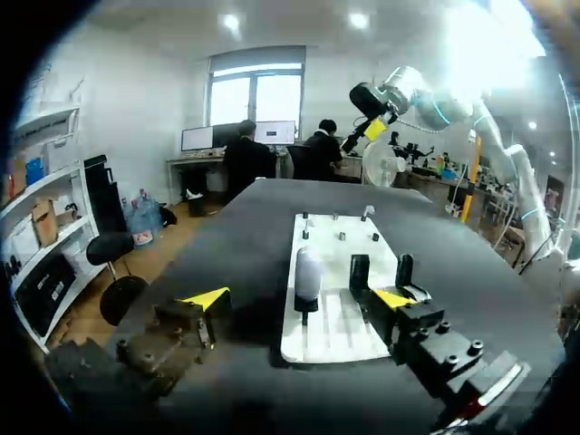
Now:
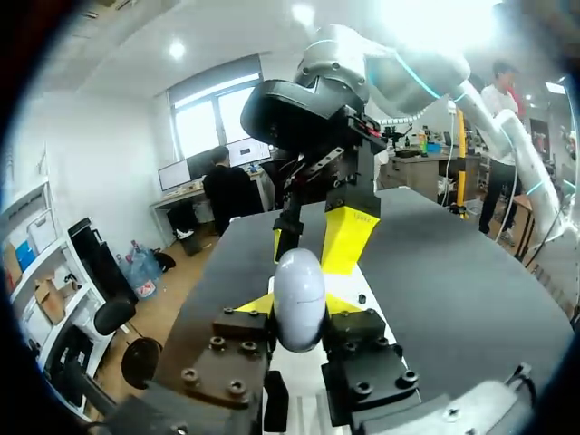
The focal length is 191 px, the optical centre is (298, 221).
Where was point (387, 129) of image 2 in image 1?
[410, 145]
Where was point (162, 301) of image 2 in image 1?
[156, 251]
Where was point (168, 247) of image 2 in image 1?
[173, 205]
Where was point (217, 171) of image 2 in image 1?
[242, 143]
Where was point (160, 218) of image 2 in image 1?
[173, 176]
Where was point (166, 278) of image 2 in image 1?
[164, 233]
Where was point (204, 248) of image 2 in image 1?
[208, 214]
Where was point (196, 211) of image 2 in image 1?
[208, 179]
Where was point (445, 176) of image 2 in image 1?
[452, 201]
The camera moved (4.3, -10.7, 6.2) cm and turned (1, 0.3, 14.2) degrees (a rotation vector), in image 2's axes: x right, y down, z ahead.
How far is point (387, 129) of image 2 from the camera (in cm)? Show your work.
In image 1: (410, 145)
Lens distortion: too large to triangulate
Depth by eye ≈ 154.5 cm
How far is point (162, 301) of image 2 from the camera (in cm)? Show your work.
In image 1: (156, 251)
Lens distortion: too large to triangulate
Depth by eye ≈ 134.3 cm
